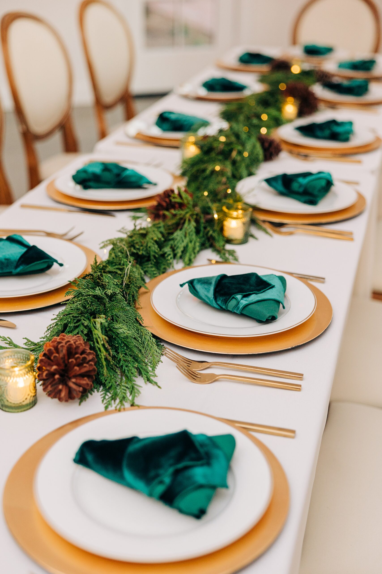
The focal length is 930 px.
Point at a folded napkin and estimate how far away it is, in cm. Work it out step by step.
Position in the image: (164, 466)
Edges: (75, 457), (226, 473)
Size in the image = sqrt((226 - 75)^2 + (473 - 457)^2) = 152 px
True size ≈ 18.9 cm
Distance = focal length * true size / size in the image = 930 * 18.9 / 152 = 115.6 cm
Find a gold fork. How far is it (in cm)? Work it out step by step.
Position in the image: (228, 365)
Edges: (163, 353), (303, 376)
Size in the image = sqrt((303 - 163)^2 + (376 - 353)^2) = 142 px
True size ≈ 21.8 cm
Distance = focal length * true size / size in the image = 930 * 21.8 / 142 = 142.8 cm
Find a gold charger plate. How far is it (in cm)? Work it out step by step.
Position in the image: (235, 342)
Edges: (144, 324), (322, 330)
Size in the image = sqrt((322 - 144)^2 + (330 - 324)^2) = 178 px
True size ≈ 28.7 cm
Distance = focal length * true size / size in the image = 930 * 28.7 / 178 = 149.9 cm
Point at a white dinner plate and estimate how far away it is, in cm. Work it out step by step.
Position in the image: (139, 514)
Edges: (34, 493), (271, 493)
Size in the image = 271 - 34 = 237 px
True size ≈ 28.9 cm
Distance = focal length * true size / size in the image = 930 * 28.9 / 237 = 113.4 cm
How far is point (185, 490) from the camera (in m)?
1.114
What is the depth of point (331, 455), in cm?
176.8
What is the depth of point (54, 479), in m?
1.157
